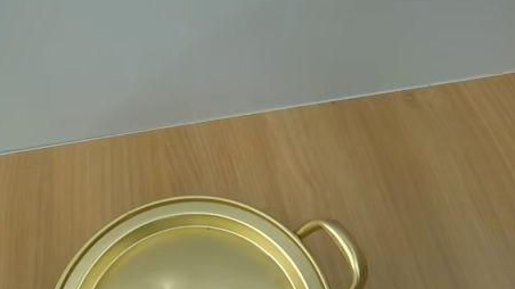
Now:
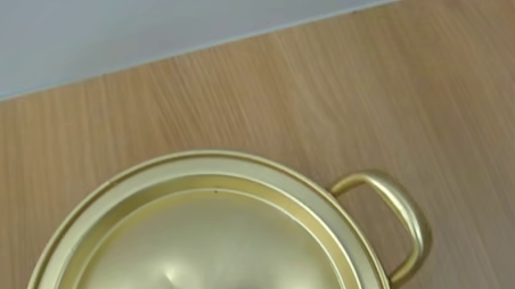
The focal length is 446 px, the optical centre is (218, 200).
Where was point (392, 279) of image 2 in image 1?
out of view
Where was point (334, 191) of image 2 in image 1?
[299, 234]
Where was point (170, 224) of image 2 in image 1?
[170, 251]
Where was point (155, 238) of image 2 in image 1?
[157, 261]
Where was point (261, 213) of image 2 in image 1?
[242, 247]
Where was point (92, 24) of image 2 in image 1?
[124, 95]
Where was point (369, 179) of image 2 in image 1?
[324, 224]
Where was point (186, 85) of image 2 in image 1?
[193, 148]
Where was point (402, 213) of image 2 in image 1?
[346, 250]
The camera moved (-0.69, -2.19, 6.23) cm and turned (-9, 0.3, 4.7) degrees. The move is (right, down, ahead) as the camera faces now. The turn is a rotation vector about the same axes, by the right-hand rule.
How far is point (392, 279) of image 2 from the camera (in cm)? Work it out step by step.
Match in image 1: out of view, so can't triangulate
Depth by eye ≈ 19.7 cm
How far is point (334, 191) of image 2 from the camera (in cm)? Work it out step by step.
Match in image 1: (299, 234)
Lens distortion: small
Corrected for the turn = (299, 234) rotated by (9, -0.3, -4.7) degrees = (296, 157)
Disparity in x = 296 - 334 = -38 px
Pixels from centre = 296 - 218 = 78 px
Depth = (focal length * move right - pixels from centre * move ahead) / disparity = (446 * (-0.69) - 78 * 6.23) / (-38) = (-307.74 - 485.94) / (-38) = -793.68 / (-38) = 20.9 cm
